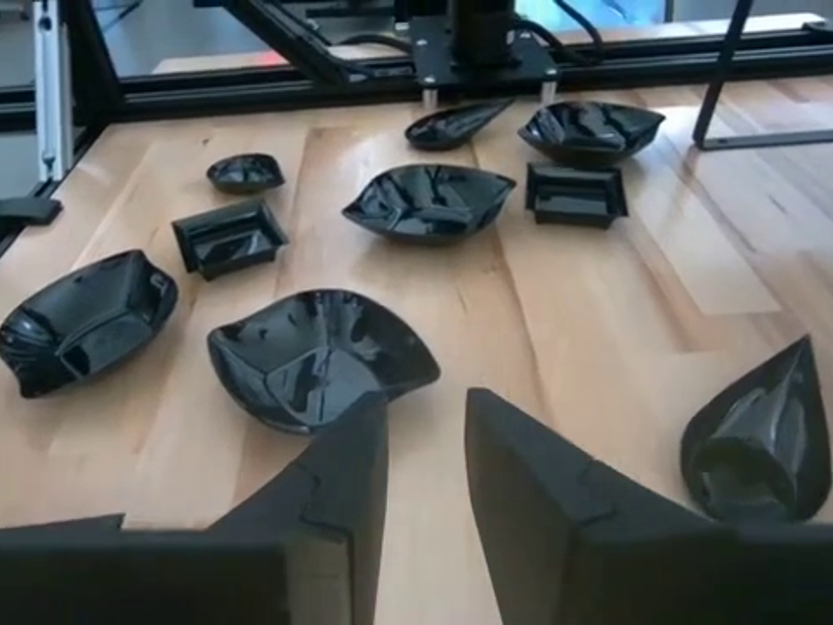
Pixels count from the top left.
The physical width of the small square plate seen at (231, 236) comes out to 0.062m.
